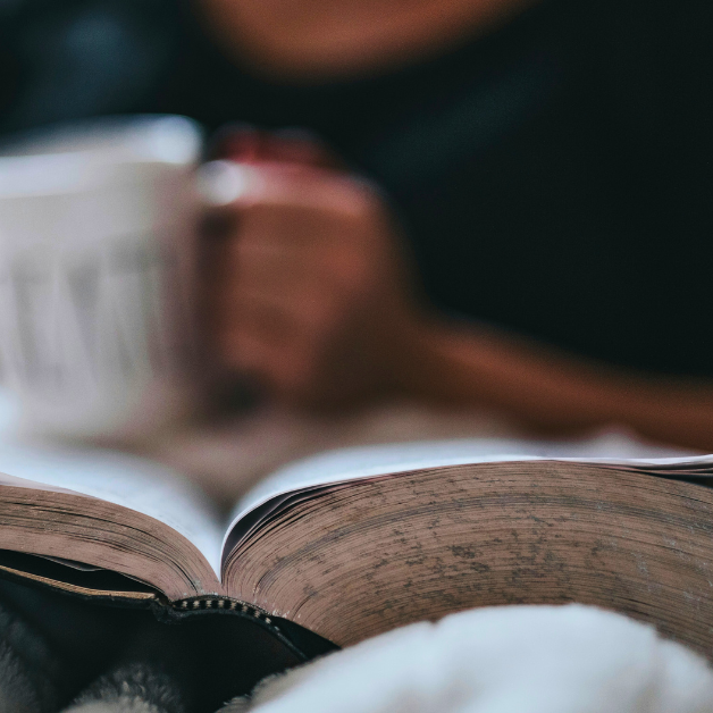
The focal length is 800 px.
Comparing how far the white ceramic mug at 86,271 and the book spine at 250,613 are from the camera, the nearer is the book spine.
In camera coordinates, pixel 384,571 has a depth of 17.6 centimeters.
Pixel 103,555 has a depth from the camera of 17.2 centimeters.
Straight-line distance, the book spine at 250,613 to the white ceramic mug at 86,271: 17.0 centimeters.
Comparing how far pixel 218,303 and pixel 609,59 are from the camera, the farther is pixel 609,59.
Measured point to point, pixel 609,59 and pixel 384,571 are 37.2 centimeters apart.
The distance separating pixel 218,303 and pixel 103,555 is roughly 21.1 centimeters.
